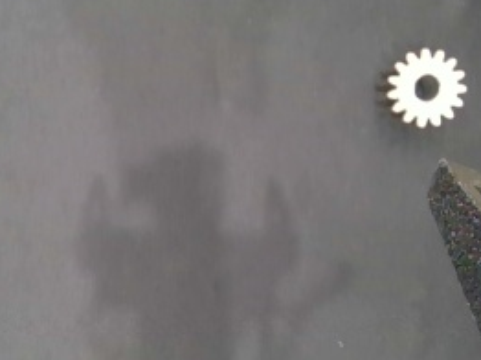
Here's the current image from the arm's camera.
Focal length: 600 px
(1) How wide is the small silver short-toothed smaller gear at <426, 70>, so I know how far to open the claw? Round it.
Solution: 4 centimetres
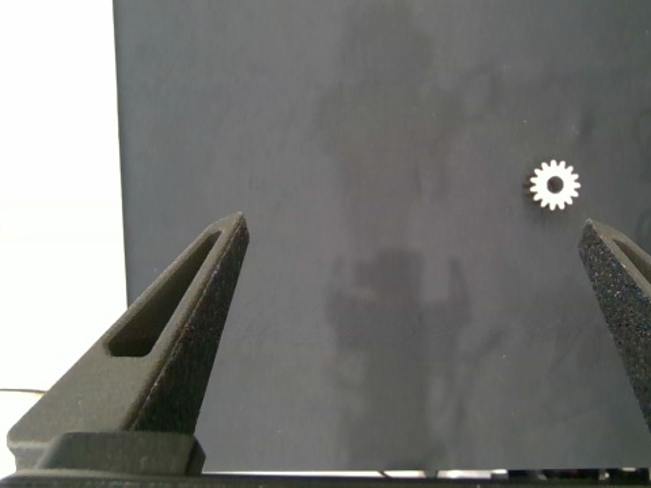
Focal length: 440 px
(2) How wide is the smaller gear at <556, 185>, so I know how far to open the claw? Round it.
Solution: 4 centimetres
